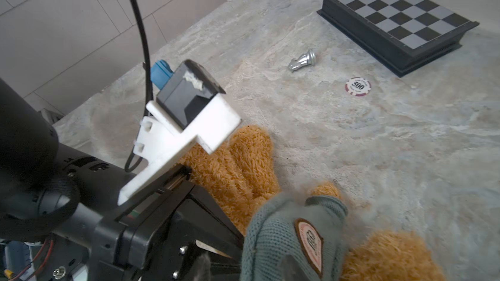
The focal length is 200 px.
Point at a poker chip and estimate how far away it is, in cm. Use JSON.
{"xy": [359, 87], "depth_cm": 34.8}
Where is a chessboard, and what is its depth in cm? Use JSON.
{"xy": [388, 18], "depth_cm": 36.2}
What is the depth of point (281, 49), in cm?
43.6
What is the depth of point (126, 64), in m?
0.558
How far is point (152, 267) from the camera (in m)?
0.134
